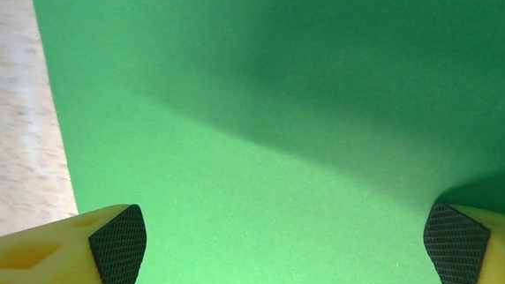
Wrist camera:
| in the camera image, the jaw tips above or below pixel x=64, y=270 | above |
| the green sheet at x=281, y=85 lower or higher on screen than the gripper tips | higher |
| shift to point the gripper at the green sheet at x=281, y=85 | left 0.00 m, up 0.03 m |
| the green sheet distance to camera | 0.10 m |
